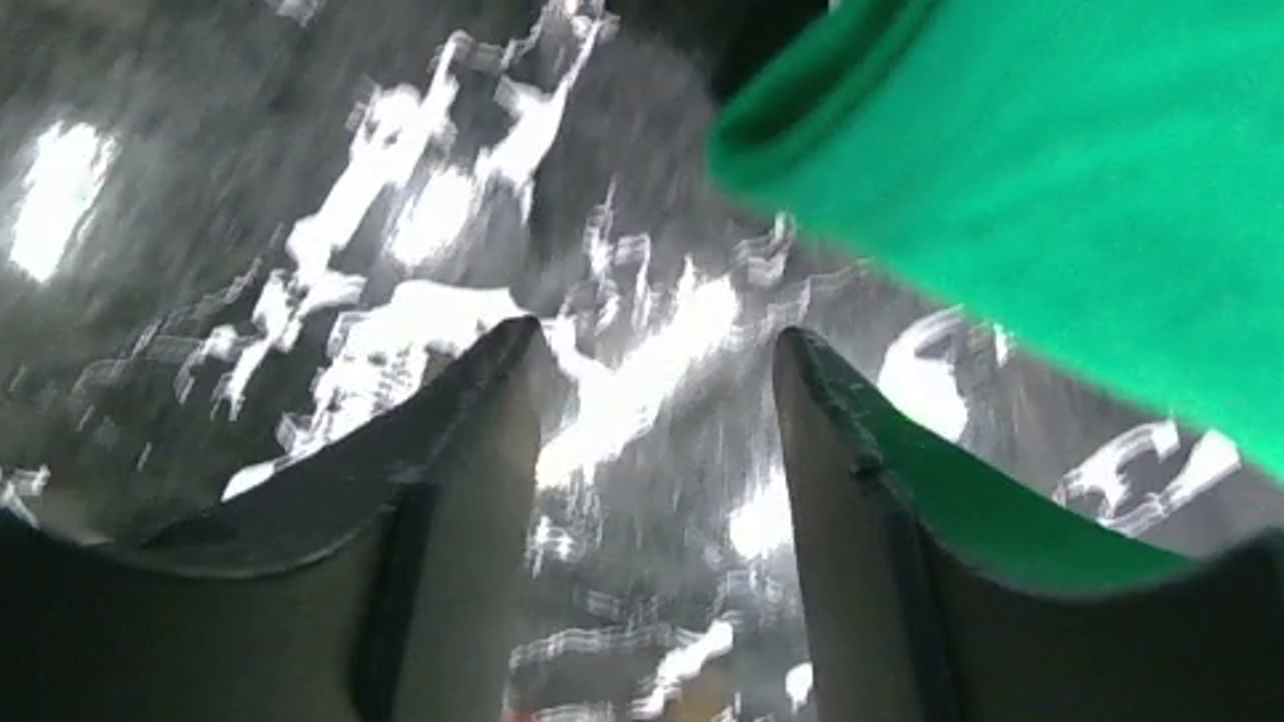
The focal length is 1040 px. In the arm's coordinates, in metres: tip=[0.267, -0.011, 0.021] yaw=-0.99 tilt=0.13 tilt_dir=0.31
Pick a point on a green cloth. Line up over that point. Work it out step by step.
Green cloth: at (1168, 102)
Spot straight below the gripper: (657, 284)
Error right in the picture ≈ 0.064 m
Error up in the picture ≈ 0.039 m
Picture right, in the arm's axes = (cos(yaw), sin(yaw)) = (cos(-0.99), sin(-0.99)) = (0.549, -0.836)
Picture up, in the arm's axes = (-sin(yaw), cos(yaw)) = (0.836, 0.549)
Move = error right × picture right + error up × picture up = 0.064 × (0.549, -0.836) + 0.039 × (0.836, 0.549) = (0.068, -0.032) m
Goal = tip + move = (0.267, -0.011) + (0.068, -0.032) = (0.335, -0.043) m
Distance to move = √(0.068² + (-0.032)²) = 0.075 m
Lined up before moving (within 0.02 m)? 0.075 ≥ 0.02, so no
